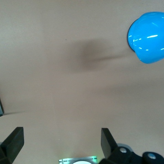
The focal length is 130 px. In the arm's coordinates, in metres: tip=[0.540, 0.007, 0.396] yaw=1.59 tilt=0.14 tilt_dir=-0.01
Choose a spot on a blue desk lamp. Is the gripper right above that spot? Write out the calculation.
Blue desk lamp: pixel (153, 38)
Going straight down, the gripper lands at: (68, 72)
Error right in the image ≈ 0.190 m
Error up in the image ≈ 0.118 m
Image right, in the arm's axes = (cos(yaw), sin(yaw)) = (cos(1.59), sin(1.59)) = (-0.019, 1.000)
Image up, in the arm's axes = (-sin(yaw), cos(yaw)) = (-1.000, -0.019)
Move = error right × image right + error up × image up = 0.190 × (-0.019, 1.000) + 0.118 × (-1.000, -0.019) = (-0.122, 0.188) m
New position = tip + move = (0.540, 0.007) + (-0.122, 0.188) = (0.418, 0.195) m
Length of the move = √((-0.122)² + 0.188²) = 0.224 m
Lined up (within 0.02 m)? 0.224 ≥ 0.02, so no
